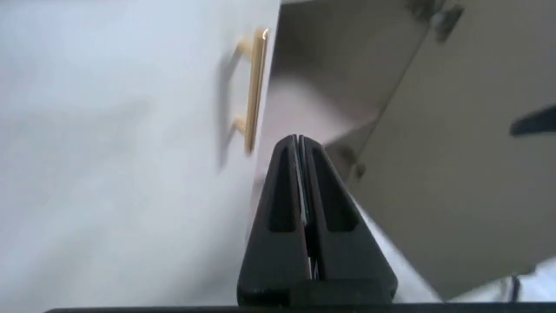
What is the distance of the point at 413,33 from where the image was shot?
58.3cm

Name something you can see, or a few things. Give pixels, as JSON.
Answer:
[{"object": "gold handle", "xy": [254, 87]}]
